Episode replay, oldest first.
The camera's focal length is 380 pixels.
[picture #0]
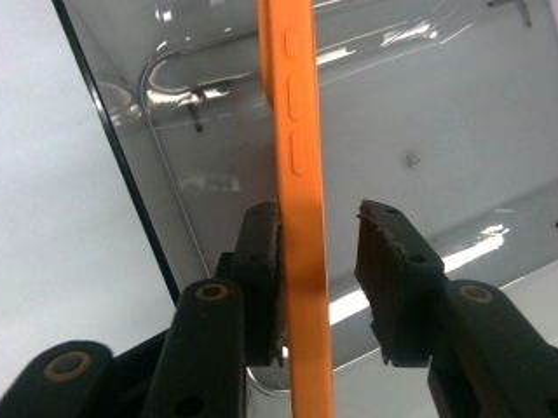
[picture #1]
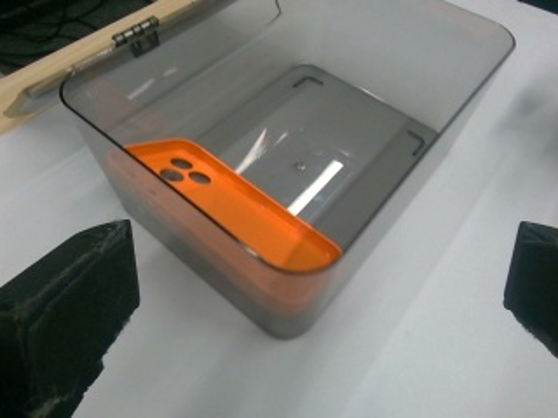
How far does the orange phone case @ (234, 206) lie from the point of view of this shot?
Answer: 26.2 cm
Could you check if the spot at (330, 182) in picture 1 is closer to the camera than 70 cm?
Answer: yep
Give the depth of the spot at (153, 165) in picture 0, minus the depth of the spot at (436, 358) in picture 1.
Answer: -5.4 cm
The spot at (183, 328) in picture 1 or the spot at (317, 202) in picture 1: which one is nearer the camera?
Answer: the spot at (183, 328) in picture 1
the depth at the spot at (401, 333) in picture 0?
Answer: 7.6 cm
